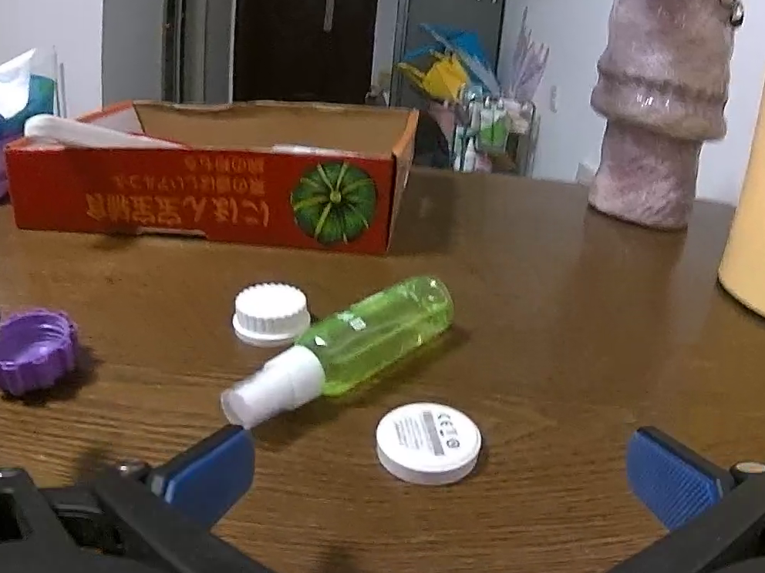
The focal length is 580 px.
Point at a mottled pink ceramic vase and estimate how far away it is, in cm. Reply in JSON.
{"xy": [660, 102], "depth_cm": 46.8}
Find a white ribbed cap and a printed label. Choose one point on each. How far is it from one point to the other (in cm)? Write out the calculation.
White ribbed cap: pixel (271, 313), depth: about 28.0 cm
Printed label: pixel (429, 440), depth: about 21.8 cm
Gap across the image: about 9.3 cm
Depth gap = 28.0 - 21.8 = 6.2 cm
Distance = sqrt(gap across the image^2 + depth gap^2) = sqrt(9.3^2 + 6.2^2) = 11.2 cm
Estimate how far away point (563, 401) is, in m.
0.27
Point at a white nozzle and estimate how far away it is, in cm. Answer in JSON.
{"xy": [279, 384], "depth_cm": 22.0}
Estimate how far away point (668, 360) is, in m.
0.31
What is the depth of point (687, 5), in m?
0.42
